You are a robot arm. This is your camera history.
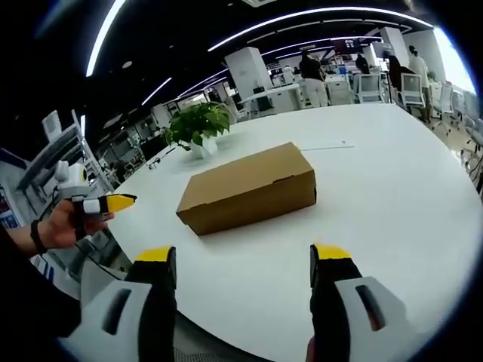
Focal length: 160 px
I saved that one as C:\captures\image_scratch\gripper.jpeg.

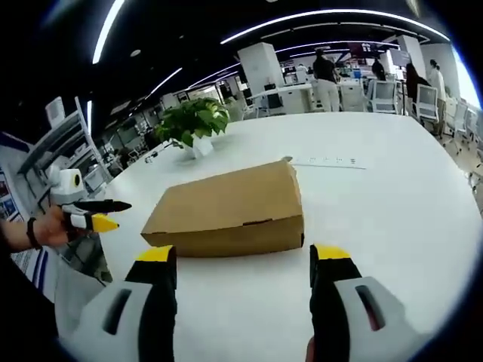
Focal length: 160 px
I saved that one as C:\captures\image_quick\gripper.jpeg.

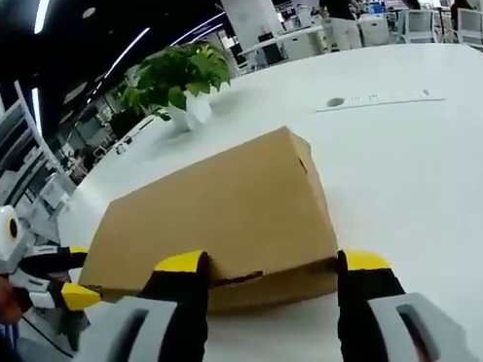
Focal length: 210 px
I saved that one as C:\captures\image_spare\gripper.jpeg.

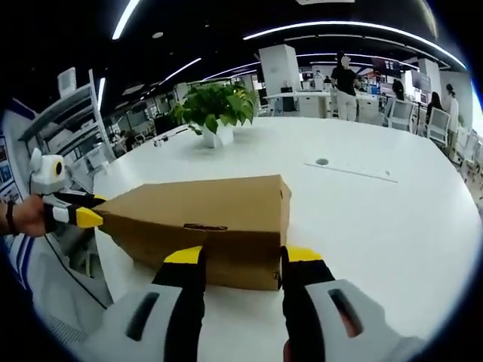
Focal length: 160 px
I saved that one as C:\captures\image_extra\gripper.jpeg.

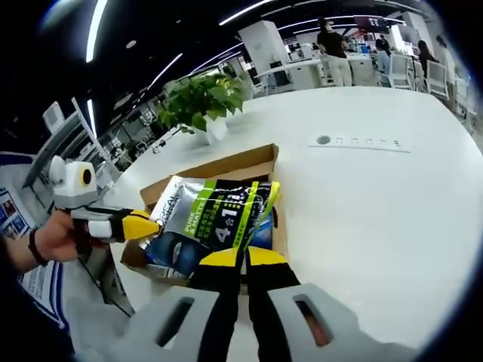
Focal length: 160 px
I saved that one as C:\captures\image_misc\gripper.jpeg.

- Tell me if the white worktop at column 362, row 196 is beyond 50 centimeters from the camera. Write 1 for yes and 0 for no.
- 0
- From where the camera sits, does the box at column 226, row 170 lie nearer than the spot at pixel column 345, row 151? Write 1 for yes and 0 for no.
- 0
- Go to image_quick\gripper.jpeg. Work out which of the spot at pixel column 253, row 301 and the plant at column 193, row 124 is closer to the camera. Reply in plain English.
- Depth-wise, of the spot at pixel column 253, row 301 and the plant at column 193, row 124, the nearer is the spot at pixel column 253, row 301.
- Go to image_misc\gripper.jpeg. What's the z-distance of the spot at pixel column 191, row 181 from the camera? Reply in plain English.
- Along the camera's viewing axis, the spot at pixel column 191, row 181 is 20.1 centimeters out.
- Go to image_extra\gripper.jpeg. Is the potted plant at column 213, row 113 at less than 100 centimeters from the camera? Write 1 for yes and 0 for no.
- 1
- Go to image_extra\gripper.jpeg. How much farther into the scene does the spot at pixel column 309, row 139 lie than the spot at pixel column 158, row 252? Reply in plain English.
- The extra depth of the spot at pixel column 309, row 139 over the spot at pixel column 158, row 252 is 43.4 centimeters.
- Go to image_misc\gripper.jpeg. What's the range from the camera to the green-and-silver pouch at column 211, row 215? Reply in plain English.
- The estimated depth of the green-and-silver pouch at column 211, row 215 from the camera is 15.9 centimeters.
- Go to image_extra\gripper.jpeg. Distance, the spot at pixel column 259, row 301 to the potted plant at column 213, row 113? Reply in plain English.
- distance from the spot at pixel column 259, row 301 to the potted plant at column 213, row 113 is roughly 60.1 centimeters
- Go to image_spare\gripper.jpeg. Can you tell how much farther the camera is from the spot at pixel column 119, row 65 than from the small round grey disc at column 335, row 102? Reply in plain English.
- Along the viewing axis, the spot at pixel column 119, row 65 lies beyond the small round grey disc at column 335, row 102 by 419.5 centimeters.
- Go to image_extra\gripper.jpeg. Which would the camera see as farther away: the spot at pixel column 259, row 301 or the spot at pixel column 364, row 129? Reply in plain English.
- In terms of distance to the camera, between the spot at pixel column 259, row 301 and the spot at pixel column 364, row 129 the larger belongs to the spot at pixel column 364, row 129.
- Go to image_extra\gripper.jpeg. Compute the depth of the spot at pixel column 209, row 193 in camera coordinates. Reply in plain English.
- By my estimate, the spot at pixel column 209, row 193 is 19.2 centimeters from the camera.
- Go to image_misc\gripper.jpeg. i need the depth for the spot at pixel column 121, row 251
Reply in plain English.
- The spot at pixel column 121, row 251 appears at a camera distance of 37.0 centimeters.
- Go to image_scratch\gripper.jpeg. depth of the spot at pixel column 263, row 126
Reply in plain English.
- The camera sees the spot at pixel column 263, row 126 at a depth of 89.4 centimeters.
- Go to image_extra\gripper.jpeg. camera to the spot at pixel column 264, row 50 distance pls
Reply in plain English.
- The camera sees the spot at pixel column 264, row 50 at a depth of 402.2 centimeters.
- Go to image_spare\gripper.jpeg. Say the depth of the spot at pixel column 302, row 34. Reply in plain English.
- The depth at the spot at pixel column 302, row 34 is 225.7 centimeters.
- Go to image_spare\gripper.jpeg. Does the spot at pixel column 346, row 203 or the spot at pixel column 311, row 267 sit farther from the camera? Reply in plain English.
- Depth comparison of the spot at pixel column 346, row 203 and the spot at pixel column 311, row 267: the farther is the spot at pixel column 346, row 203.
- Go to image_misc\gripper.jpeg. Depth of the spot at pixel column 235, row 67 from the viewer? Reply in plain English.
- The spot at pixel column 235, row 67 has a depth from the camera of 482.4 centimeters.
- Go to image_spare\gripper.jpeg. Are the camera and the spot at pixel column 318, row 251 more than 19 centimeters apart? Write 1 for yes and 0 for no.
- 0
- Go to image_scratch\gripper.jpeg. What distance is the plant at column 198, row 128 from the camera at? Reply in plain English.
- Along the camera's viewing axis, the plant at column 198, row 128 is 71.1 centimeters out.
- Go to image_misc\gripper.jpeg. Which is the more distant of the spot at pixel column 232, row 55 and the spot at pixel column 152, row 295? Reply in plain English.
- Of the pair the spot at pixel column 232, row 55 and the spot at pixel column 152, row 295, the one farther out is the spot at pixel column 232, row 55.
